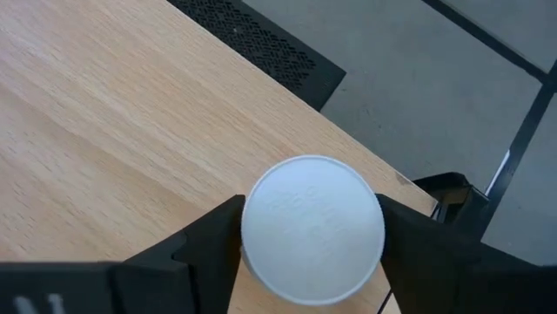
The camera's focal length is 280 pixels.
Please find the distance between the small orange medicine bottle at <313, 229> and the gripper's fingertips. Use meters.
0.027 m
